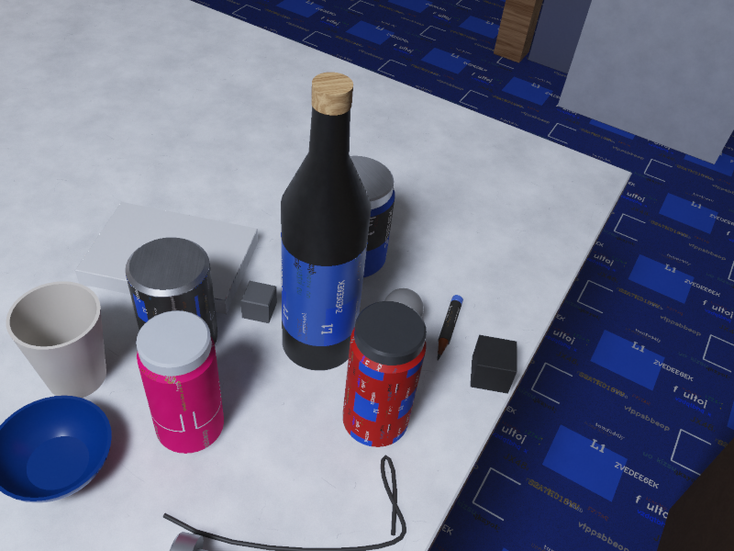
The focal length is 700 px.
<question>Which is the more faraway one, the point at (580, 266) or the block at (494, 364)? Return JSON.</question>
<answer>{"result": "point at (580, 266)"}</answer>
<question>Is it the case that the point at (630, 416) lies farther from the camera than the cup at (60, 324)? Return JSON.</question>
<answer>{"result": true}</answer>
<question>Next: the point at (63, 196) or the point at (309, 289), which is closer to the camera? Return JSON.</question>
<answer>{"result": "point at (309, 289)"}</answer>
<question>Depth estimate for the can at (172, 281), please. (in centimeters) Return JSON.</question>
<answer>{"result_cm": 61.7}</answer>
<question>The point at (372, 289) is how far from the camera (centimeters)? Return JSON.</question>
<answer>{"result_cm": 77.9}</answer>
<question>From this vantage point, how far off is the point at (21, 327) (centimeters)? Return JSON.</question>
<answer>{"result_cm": 61.7}</answer>
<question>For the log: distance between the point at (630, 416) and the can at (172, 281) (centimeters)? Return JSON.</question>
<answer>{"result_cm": 120.6}</answer>
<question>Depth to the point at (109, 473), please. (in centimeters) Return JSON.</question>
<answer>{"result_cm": 60.8}</answer>
